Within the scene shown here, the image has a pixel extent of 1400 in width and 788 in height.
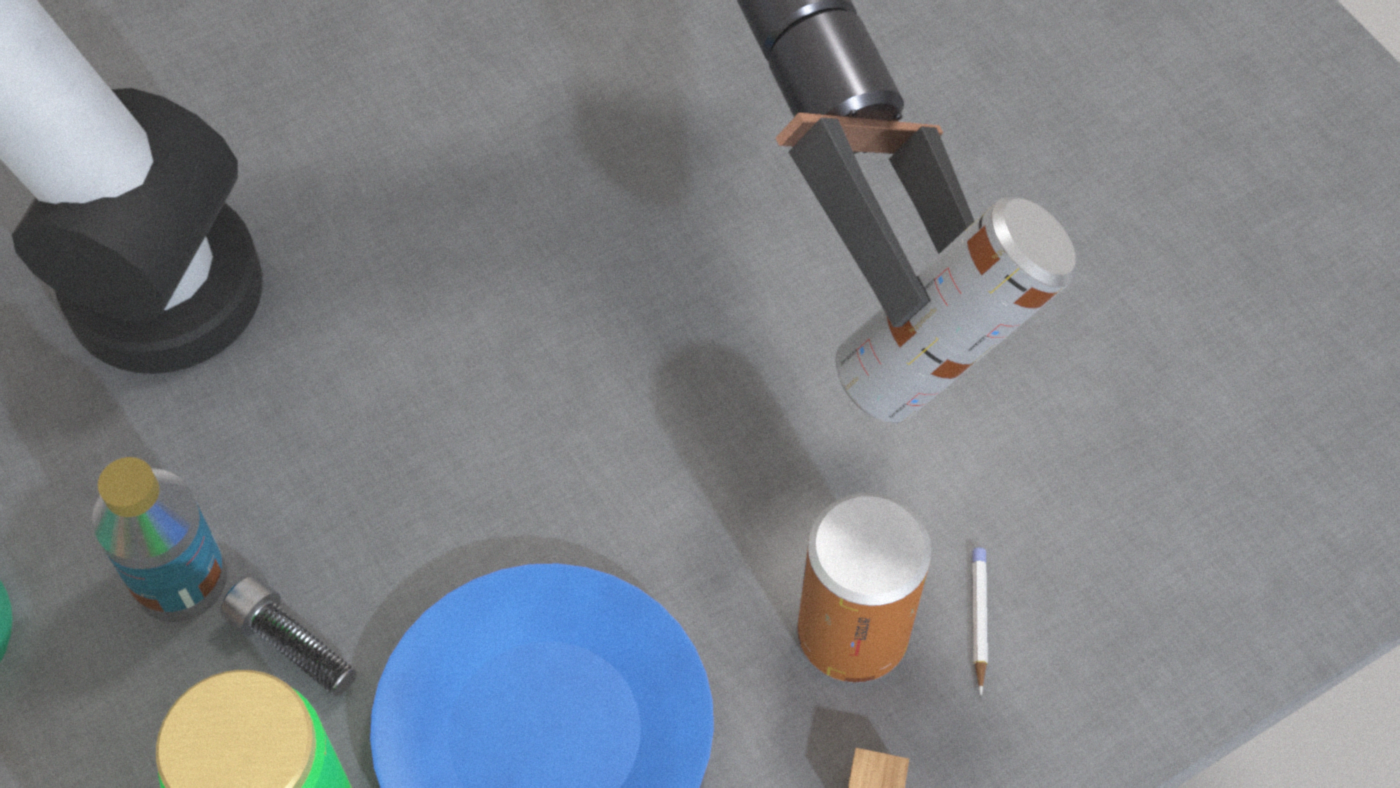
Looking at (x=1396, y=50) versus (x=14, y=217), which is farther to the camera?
(x=1396, y=50)

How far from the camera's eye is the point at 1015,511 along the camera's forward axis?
3.845 feet

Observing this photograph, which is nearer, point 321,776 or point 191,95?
point 321,776

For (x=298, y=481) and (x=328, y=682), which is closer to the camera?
(x=328, y=682)

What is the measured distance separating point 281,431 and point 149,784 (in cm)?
23.3

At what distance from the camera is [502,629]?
1122 mm

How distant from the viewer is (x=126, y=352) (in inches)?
46.82

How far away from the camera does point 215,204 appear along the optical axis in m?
1.167

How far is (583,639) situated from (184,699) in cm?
25.1

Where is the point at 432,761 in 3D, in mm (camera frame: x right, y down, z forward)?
(-151, 208, 1083)

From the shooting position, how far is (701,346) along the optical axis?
1229 millimetres

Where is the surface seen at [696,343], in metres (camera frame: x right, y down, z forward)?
(-0.002, -0.032, 1.230)

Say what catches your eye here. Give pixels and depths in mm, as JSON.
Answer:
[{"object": "pencil", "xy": [979, 614], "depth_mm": 1130}]

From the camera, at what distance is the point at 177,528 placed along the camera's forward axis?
3.474ft

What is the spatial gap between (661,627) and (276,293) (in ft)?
1.148

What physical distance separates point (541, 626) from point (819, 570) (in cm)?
19.3

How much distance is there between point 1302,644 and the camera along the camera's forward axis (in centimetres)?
113.0

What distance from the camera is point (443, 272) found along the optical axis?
49.41 inches
